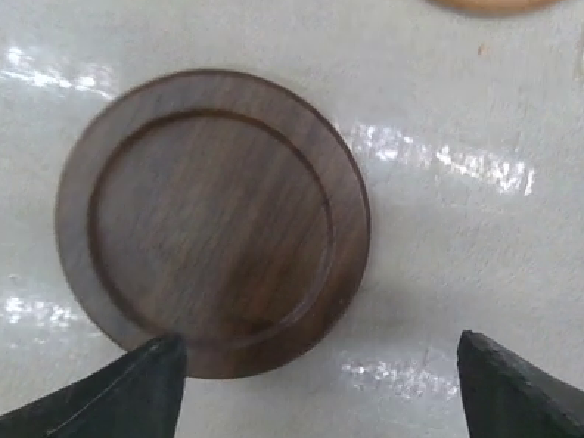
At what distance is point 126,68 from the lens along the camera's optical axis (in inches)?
6.67

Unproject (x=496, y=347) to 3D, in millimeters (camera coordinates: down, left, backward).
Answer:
(29, -46, -127)

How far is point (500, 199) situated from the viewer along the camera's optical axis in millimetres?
175

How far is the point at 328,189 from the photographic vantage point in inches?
6.62

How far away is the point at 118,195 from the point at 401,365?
0.330ft

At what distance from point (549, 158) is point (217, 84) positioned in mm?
100

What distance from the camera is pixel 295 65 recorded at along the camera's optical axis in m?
0.170

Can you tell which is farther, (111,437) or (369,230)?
(369,230)

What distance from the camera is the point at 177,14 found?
16.8 centimetres

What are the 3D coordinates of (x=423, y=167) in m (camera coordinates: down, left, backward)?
(-0.015, -0.040, -0.174)

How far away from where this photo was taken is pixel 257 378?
182mm

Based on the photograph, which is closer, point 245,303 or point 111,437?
point 111,437

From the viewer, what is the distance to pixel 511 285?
179mm

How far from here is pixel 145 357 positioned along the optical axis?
123mm

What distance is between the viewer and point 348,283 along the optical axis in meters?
0.171

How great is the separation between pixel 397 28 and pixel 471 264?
0.073 metres

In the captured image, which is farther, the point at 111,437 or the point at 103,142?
the point at 103,142

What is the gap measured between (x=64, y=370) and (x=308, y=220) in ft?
0.296

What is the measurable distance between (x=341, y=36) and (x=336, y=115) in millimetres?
22

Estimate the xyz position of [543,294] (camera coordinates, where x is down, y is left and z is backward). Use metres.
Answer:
(0.024, -0.080, -0.180)

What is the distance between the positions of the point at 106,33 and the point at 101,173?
0.126ft
